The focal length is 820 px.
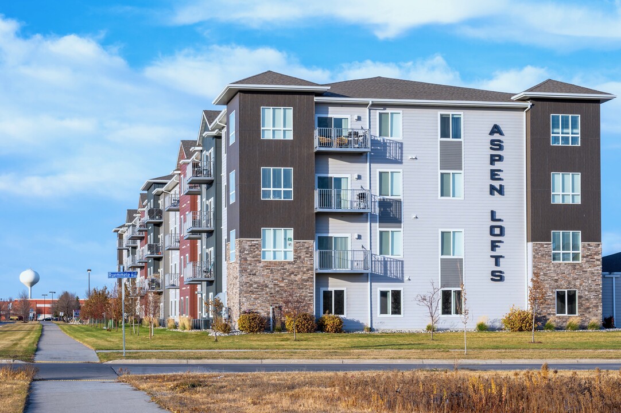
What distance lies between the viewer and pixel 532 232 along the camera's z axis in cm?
4734

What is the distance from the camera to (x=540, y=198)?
47625mm

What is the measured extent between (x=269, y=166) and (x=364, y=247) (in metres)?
7.05

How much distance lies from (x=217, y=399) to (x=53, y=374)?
8.27 metres

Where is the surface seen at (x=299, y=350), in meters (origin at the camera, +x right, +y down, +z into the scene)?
(-0.43, 5.57, 31.78)

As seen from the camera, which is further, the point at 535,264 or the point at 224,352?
the point at 535,264

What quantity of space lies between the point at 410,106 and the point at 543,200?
9.44 metres

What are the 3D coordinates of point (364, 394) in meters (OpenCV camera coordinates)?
(0.97, 3.37, 14.77)

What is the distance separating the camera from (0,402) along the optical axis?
14.5 meters

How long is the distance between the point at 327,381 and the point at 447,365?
26.5ft

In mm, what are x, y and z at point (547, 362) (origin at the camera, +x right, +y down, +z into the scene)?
(7751, 5089, 26906)

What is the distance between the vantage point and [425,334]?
44.2m

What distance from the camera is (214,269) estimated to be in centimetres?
5231

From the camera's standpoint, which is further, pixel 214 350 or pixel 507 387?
pixel 214 350

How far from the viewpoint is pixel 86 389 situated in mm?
17391

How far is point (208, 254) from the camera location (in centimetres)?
5509

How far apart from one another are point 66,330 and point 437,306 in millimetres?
36024

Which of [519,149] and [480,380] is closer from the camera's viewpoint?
[480,380]

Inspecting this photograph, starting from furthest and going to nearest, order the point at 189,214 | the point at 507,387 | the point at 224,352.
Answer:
1. the point at 189,214
2. the point at 224,352
3. the point at 507,387

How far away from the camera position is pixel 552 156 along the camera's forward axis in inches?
1874

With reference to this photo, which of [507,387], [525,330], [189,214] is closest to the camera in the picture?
[507,387]

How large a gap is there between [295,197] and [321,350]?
14.7 m

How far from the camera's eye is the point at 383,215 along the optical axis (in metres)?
46.8
